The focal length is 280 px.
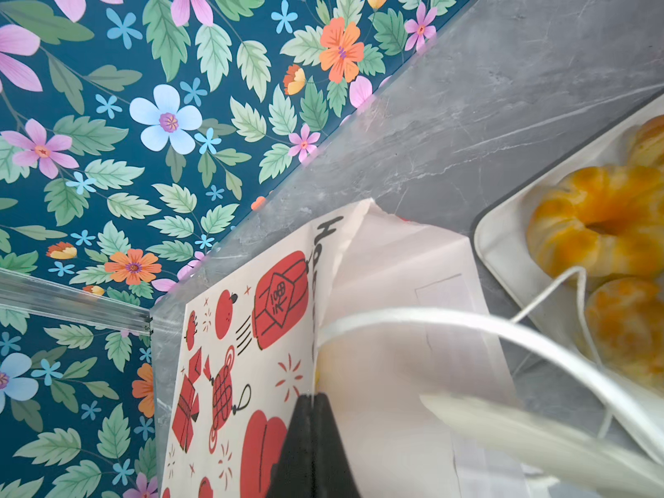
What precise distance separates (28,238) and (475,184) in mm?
613

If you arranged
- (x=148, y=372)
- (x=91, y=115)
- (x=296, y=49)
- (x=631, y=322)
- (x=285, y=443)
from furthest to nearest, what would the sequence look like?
(x=148, y=372) → (x=296, y=49) → (x=91, y=115) → (x=631, y=322) → (x=285, y=443)

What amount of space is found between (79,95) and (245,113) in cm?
20.0

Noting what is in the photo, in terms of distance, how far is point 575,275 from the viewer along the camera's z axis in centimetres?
22.6

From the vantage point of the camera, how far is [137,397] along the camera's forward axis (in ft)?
1.588

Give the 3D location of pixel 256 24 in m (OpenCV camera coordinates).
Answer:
(-0.098, -0.271, 0.358)

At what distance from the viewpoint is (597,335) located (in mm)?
197

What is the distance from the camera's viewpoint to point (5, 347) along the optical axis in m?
0.372

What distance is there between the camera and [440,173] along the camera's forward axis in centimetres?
34.7

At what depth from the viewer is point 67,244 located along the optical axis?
413 mm

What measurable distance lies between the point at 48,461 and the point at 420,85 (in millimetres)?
705

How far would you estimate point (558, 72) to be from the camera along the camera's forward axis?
32.6cm

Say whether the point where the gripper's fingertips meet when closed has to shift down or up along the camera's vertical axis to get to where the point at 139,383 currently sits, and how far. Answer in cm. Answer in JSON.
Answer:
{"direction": "down", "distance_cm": 18.7}

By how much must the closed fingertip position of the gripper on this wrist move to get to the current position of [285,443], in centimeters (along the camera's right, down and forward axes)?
(-0.5, -0.5, -2.2)

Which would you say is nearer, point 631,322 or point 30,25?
point 631,322

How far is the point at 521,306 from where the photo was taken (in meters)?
0.249

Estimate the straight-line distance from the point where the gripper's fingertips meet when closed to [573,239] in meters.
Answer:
0.231

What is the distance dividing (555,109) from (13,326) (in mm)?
768

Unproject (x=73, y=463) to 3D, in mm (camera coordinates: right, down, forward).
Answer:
(-362, 281, 361)

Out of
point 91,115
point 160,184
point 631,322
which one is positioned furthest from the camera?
point 160,184

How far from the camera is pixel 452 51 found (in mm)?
414

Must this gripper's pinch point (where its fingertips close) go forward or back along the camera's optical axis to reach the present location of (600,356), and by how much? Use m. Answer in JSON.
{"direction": "forward", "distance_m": 0.106}

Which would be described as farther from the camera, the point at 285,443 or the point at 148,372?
the point at 148,372

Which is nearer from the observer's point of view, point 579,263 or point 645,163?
point 579,263

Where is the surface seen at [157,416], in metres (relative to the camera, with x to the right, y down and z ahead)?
(-0.275, 0.246, 0.417)

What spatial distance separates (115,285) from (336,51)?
540 mm

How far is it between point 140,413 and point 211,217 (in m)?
0.349
